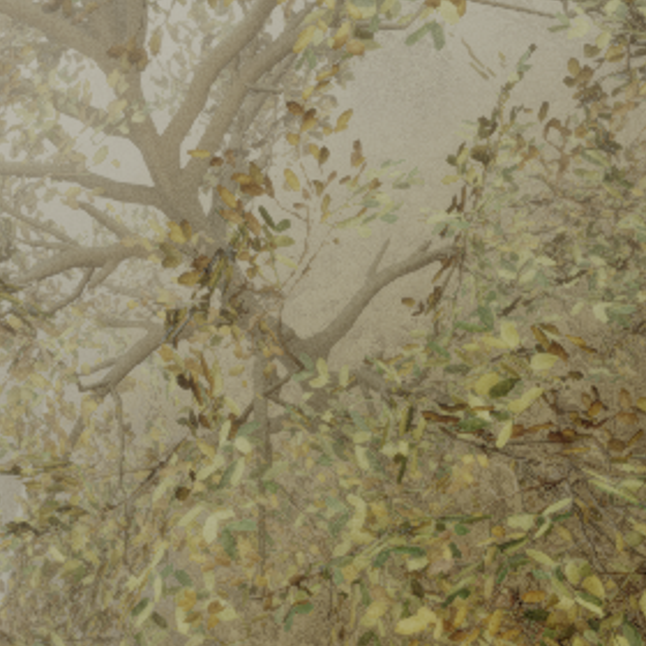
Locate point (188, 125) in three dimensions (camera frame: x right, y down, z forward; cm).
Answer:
(-124, -179, 635)

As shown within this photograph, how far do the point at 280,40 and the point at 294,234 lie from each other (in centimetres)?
1071

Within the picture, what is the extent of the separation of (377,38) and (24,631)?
15214 mm

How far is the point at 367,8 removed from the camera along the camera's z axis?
143 inches

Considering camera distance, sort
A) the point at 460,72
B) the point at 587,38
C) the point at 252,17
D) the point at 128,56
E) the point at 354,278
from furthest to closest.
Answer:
the point at 460,72, the point at 587,38, the point at 354,278, the point at 252,17, the point at 128,56

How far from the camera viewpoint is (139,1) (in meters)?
5.66

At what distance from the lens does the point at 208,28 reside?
880 centimetres

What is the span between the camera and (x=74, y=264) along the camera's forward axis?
5.95 m

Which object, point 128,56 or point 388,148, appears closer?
point 128,56

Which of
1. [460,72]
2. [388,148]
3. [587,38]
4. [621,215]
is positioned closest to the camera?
[621,215]

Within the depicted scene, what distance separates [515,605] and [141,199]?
4.40m

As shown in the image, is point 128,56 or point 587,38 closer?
point 128,56

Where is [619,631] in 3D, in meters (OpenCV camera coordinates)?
(1.49, 1.56, 4.47)

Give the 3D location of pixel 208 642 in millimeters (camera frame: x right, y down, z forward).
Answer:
(-1442, 3656, 9201)

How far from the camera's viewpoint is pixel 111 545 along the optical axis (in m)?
6.55

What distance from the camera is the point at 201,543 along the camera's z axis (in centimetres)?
425

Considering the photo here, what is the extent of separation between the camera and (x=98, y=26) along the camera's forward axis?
20.1 ft

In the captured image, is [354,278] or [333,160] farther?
[333,160]

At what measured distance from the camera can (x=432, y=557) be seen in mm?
3171

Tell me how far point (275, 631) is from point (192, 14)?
7.43 meters

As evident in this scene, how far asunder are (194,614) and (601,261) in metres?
4.19

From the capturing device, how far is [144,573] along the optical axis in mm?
4178

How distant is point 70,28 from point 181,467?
13.3 feet
